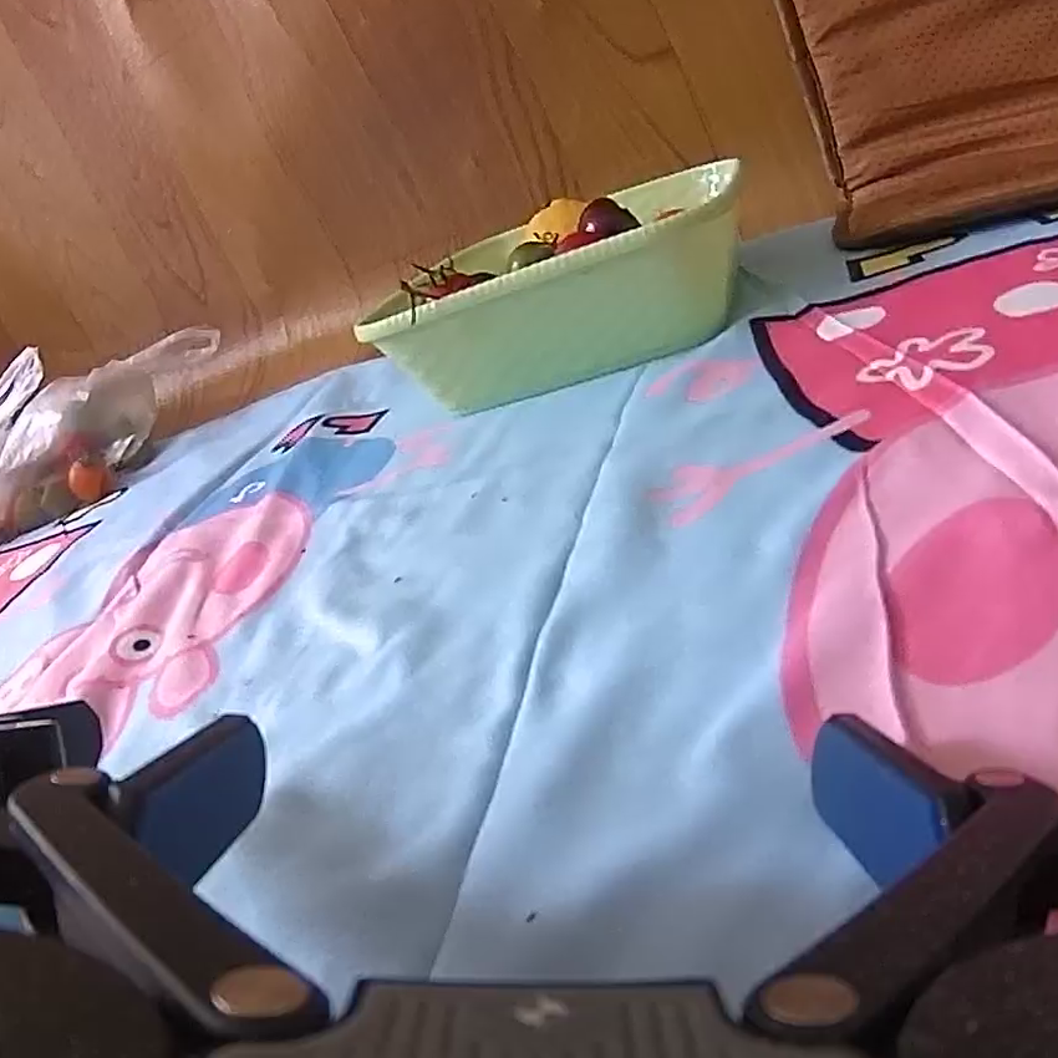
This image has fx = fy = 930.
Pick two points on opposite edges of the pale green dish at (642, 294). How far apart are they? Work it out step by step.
True size ≈ 15.1 cm
Edge pixels: (388, 354), (737, 242)
Size in pixels = √((737 - 388)² + (354 - 242)²) = 367 px
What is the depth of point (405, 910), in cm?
16.4
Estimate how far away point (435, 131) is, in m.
0.555
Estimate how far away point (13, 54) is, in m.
0.581
